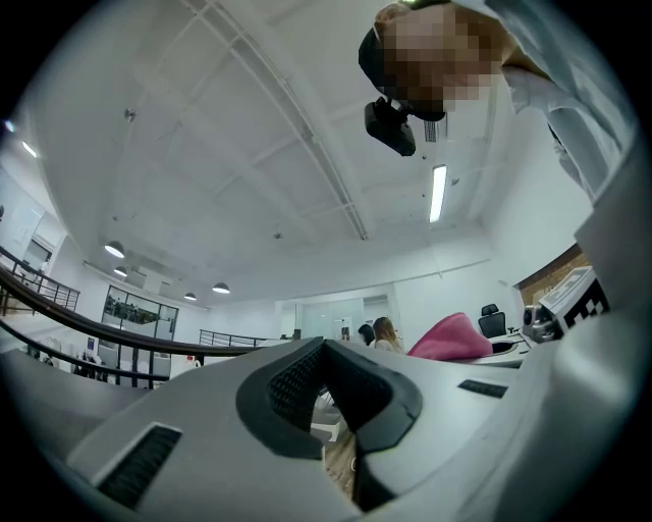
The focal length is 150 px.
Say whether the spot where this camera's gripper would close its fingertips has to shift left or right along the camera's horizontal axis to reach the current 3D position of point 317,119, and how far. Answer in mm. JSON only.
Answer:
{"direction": "left", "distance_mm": 112}

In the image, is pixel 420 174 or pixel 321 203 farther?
pixel 321 203

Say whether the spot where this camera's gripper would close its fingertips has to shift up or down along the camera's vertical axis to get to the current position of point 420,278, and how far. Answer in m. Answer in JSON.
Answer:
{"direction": "down", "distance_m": 0.338}

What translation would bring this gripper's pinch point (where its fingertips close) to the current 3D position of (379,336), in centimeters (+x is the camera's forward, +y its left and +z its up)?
(130.8, -52.9, -71.8)

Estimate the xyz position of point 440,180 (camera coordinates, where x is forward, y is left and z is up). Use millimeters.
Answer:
(1679, -1556, 1085)

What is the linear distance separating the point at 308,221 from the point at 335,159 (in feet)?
5.636

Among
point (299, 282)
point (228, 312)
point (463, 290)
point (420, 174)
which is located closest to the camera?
point (420, 174)

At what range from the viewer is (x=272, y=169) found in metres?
2.279

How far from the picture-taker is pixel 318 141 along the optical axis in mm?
1640

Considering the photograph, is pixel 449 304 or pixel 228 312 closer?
pixel 449 304

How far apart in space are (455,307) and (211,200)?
546.6 cm

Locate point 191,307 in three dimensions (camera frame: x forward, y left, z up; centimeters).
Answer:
(518.3, 575.6, -199.8)

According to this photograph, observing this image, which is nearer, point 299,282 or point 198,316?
point 299,282

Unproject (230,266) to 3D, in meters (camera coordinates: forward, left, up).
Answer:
(5.029, 3.427, -0.217)

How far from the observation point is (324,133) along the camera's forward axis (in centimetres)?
159.0

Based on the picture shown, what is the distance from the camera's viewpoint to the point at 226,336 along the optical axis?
4.713 metres

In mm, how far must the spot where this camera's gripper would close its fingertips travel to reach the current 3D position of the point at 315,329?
5831

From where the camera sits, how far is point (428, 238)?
3140 mm

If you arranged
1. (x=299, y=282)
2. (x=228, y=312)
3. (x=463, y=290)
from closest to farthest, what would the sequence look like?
(x=463, y=290)
(x=299, y=282)
(x=228, y=312)

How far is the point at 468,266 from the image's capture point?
261.1cm

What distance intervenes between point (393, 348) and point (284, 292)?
3404 millimetres

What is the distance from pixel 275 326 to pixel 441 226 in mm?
5151

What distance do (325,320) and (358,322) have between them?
1185mm

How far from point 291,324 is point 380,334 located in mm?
4778

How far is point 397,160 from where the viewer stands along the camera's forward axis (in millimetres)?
2046

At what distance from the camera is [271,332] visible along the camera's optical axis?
416.7 centimetres

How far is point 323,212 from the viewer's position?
120.84 inches
